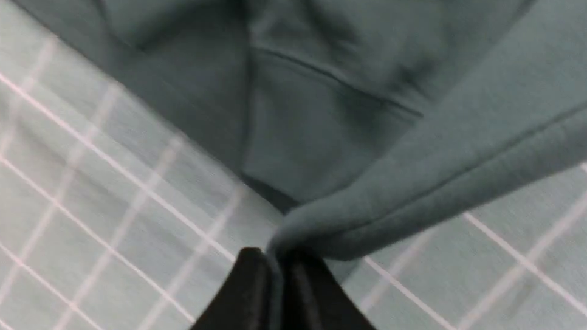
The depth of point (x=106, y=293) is 31 centimetres.
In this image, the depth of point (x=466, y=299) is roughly 26 centimetres.
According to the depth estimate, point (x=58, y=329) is 32 centimetres from the camera.
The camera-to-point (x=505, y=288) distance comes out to 26 centimetres.
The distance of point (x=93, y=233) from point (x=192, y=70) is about 11 centimetres.
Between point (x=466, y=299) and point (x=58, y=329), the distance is 23 centimetres.
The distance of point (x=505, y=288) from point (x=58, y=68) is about 24 centimetres.
